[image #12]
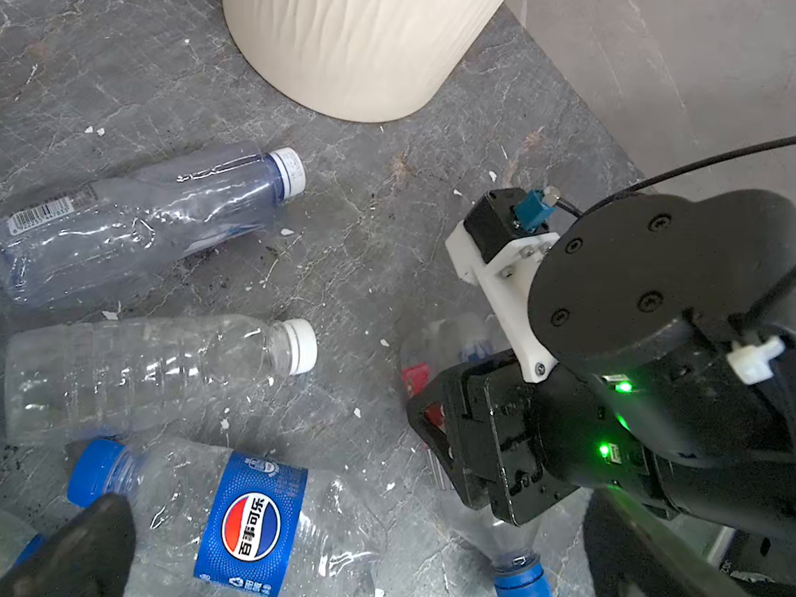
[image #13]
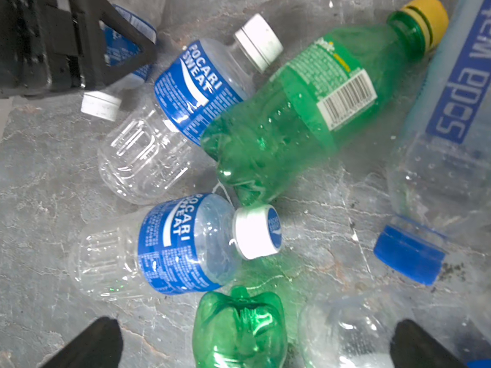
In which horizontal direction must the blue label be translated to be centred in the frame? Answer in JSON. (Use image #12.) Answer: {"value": "right"}
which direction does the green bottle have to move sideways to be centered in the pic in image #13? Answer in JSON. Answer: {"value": "left"}
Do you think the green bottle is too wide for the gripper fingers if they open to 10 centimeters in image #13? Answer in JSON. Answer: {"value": false}
